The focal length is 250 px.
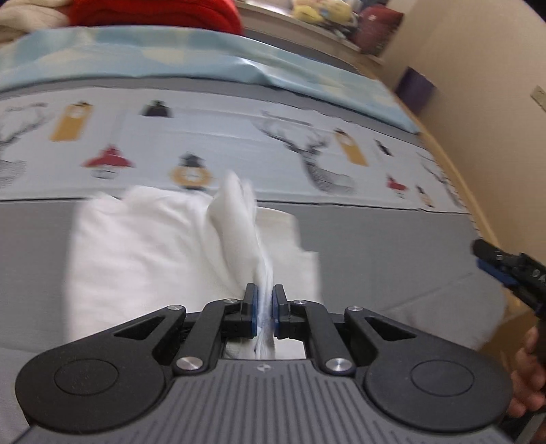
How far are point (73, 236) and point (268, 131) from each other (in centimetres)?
40.1

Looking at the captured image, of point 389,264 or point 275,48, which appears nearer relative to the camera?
point 389,264

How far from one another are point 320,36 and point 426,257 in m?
1.274

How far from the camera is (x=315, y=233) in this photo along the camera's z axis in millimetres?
376

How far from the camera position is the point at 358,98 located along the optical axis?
82.5 cm

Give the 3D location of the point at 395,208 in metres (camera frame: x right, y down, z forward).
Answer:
(0.278, -0.048, 0.510)

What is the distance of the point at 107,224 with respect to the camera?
0.232 meters

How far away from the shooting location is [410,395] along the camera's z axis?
45mm

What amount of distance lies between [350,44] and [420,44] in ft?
1.623

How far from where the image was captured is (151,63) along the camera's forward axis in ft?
1.573

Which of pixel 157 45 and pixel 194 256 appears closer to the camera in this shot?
pixel 194 256

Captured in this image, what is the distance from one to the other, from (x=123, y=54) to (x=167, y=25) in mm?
185

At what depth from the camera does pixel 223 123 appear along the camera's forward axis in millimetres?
457

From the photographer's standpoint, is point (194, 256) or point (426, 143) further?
point (426, 143)

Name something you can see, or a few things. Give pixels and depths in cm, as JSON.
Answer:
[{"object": "grey bed cover", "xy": [392, 246], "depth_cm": 43.0}, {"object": "white garment", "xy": [154, 246], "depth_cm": 23.3}, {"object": "printed sheet", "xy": [239, 137], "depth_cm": 44.7}]

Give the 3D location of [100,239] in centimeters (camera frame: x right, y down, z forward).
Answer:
(-17.1, 0.9, 22.3)

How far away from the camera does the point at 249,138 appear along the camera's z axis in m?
0.457

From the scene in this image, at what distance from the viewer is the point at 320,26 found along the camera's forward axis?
105.7cm
